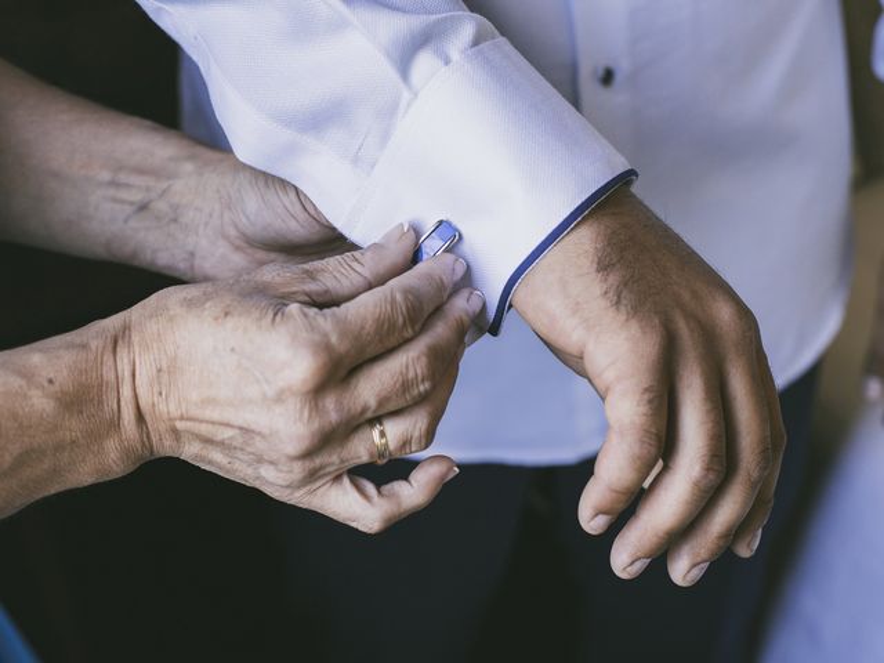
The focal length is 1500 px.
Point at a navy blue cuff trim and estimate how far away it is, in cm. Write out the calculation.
Pixel: (550, 242)
Opposite edges: (488, 332), (630, 169)
Apparent span = √((630 − 488)² + (332 − 169)²) = 216 px
Physical span ≈ 9.1 cm
Depth = focal length × physical span ÷ apparent span = 1500 × 9.1 ÷ 216 = 63.2 cm
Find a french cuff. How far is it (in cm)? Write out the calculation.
Pixel: (489, 170)
Opposite edges: (343, 231), (589, 126)
Apparent span = √((589 − 343)² + (231 − 126)²) = 267 px
Physical span ≈ 11.4 cm
Depth = focal length × physical span ÷ apparent span = 1500 × 11.4 ÷ 267 = 64.0 cm
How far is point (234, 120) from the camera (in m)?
0.681
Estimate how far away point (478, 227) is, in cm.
64.6
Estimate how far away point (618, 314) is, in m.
0.613
